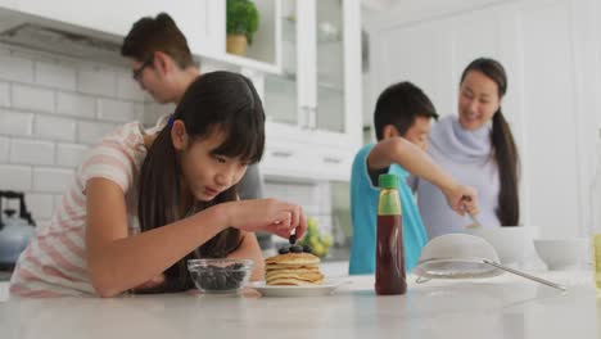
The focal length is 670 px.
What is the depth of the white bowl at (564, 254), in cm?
183.1
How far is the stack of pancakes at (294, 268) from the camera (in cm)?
115.2
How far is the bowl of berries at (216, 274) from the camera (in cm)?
120.8
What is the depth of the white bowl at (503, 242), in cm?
181.2
